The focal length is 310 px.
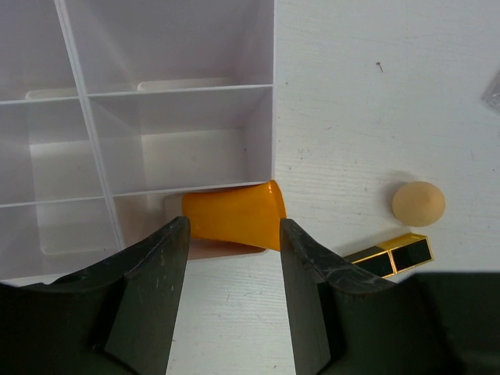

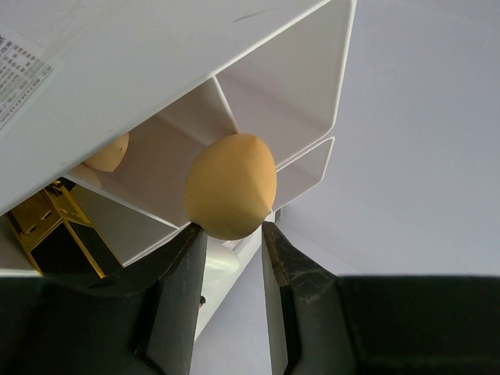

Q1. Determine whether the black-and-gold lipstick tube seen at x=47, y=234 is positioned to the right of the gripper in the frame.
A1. No.

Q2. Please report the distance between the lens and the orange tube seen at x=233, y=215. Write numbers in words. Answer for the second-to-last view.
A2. One hundred ninety-eight millimetres.

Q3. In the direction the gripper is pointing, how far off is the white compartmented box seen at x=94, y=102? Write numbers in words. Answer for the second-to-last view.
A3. Fifty-three millimetres.

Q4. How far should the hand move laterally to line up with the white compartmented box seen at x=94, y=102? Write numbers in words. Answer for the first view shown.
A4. Seventy-two millimetres left.

